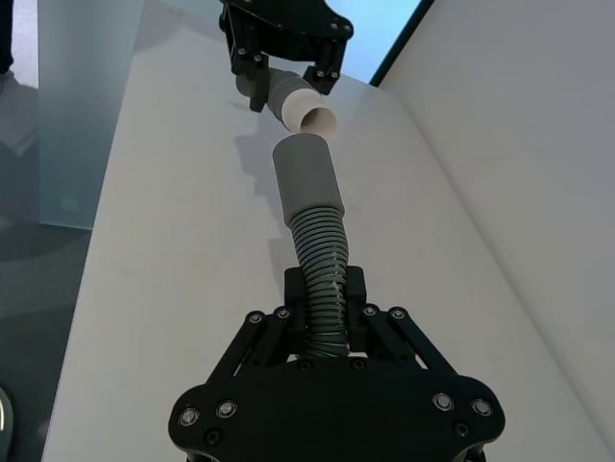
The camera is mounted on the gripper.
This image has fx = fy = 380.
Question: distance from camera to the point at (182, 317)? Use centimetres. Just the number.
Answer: 27.7

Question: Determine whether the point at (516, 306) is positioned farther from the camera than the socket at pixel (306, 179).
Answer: Yes.

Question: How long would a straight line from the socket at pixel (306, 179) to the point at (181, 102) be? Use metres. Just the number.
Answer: 0.326

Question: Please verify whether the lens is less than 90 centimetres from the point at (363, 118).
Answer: Yes.

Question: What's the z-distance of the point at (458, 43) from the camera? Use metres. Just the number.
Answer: 0.729

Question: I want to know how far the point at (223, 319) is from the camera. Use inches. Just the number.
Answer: 11.3

